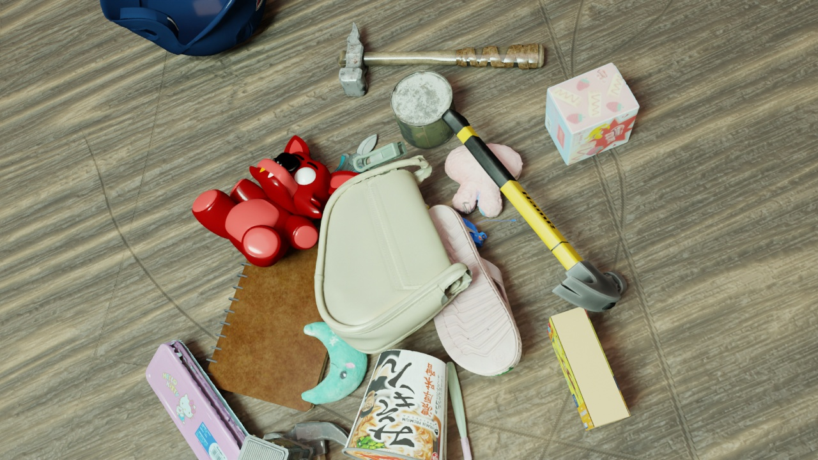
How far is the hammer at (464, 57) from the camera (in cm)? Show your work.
Edge pixels: (346, 42), (544, 63)
True size parallel to the image plane ≈ 30.9 cm
Apparent size = √((544 - 346)² + (63 - 42)²) = 199 px
Focal length ≈ 590 px
Depth = focal length · true size / apparent size = 590 · 30.9 / 199 = 91.6 cm
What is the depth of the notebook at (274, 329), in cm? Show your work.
Edge pixels: (298, 250), (298, 410)
True size parallel to the image plane ≈ 22.3 cm
Apparent size = 410 - 250 = 160 px
Depth = focal length · true size / apparent size = 590 · 22.3 / 160 = 82.2 cm
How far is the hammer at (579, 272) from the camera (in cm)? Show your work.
Edge pixels: (442, 117), (620, 297)
True size parallel to the image plane ≈ 31.4 cm
Apparent size = √((620 - 442)² + (297 - 117)²) = 253 px
Depth = focal length · true size / apparent size = 590 · 31.4 / 253 = 73.2 cm
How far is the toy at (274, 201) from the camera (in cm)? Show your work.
Edge pixels: (305, 142), (237, 250)
True size parallel to the image plane ≈ 17.6 cm
Apparent size = √((305 - 237)² + (250 - 142)²) = 128 px
Depth = focal length · true size / apparent size = 590 · 17.6 / 128 = 81.1 cm
